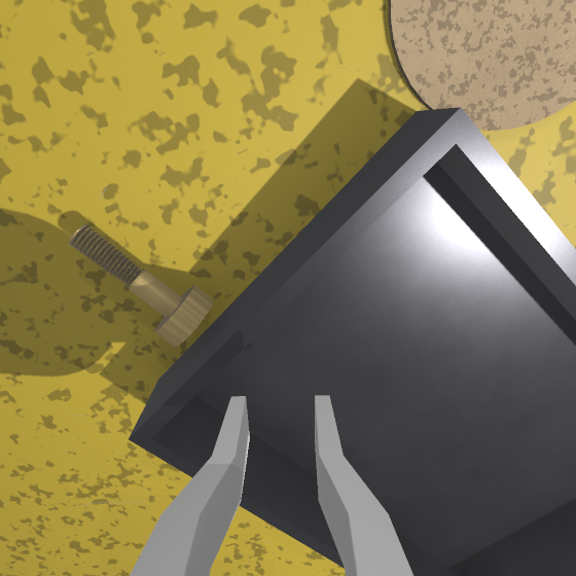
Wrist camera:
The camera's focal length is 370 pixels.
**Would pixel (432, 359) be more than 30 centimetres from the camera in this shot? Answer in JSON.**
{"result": false}

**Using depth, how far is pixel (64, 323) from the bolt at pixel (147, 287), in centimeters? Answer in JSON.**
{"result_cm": 6.6}

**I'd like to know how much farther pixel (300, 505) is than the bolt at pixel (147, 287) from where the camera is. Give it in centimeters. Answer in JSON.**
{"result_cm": 4.4}

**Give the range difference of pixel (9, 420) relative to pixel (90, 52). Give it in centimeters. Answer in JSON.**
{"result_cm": 7.8}

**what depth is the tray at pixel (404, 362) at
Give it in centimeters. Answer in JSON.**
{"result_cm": 20.5}

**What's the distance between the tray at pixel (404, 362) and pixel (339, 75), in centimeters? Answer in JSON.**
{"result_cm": 14.5}

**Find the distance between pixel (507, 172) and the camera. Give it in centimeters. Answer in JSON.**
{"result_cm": 12.4}

